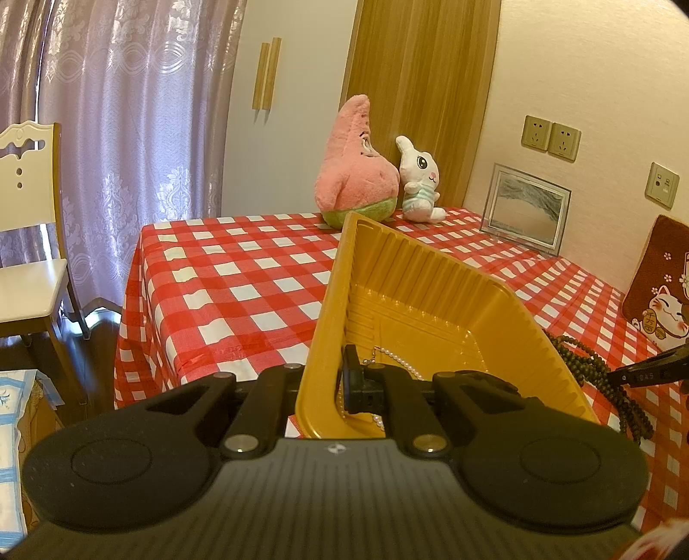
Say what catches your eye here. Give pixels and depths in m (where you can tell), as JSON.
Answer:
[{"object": "yellow plastic tray", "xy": [414, 276], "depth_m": 0.334}, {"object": "pearl necklace", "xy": [404, 365]}]

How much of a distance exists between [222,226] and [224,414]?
0.45 m

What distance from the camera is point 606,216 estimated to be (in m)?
0.57

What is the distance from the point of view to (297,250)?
1.501ft

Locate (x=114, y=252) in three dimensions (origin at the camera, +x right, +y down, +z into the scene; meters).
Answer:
(-0.950, -0.088, 1.135)

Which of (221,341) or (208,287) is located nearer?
(221,341)

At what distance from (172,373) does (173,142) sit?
3.858ft

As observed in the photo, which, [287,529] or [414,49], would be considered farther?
[414,49]

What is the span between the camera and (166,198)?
3.926 ft

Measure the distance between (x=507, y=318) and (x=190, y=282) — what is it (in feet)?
1.13

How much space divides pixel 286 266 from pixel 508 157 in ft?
2.42

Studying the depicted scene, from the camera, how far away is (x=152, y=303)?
0.989 feet

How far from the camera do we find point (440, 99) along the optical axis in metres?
0.68

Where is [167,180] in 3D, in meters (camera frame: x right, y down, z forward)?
(-0.703, -0.383, 1.161)

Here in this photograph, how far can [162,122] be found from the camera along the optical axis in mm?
1035

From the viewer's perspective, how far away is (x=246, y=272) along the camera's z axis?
1.226 feet

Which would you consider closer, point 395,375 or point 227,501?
point 227,501

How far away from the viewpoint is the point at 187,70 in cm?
96.8
